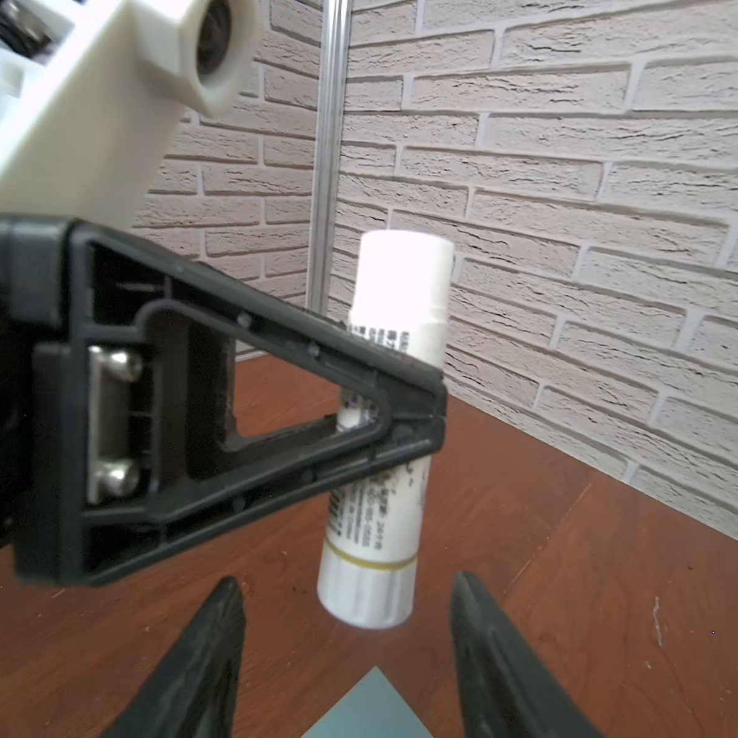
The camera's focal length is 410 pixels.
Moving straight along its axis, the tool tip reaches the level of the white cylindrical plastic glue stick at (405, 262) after 3 cm.
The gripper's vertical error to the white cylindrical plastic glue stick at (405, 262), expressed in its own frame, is 6 cm up.
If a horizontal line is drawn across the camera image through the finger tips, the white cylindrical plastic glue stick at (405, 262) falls above it.
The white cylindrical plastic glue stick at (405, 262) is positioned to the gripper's right.
